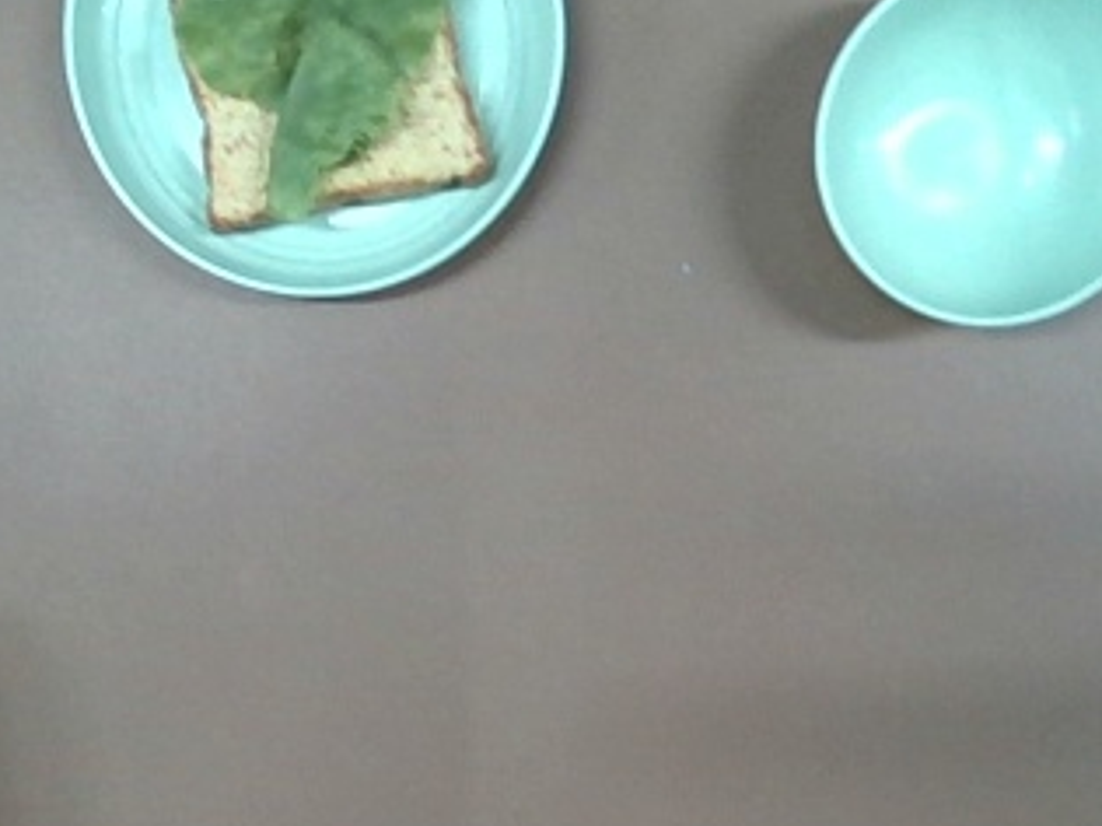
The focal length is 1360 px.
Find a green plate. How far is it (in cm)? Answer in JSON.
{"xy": [127, 75], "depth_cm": 54.9}
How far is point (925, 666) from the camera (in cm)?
59.1
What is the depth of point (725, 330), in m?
0.57
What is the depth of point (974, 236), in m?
0.55
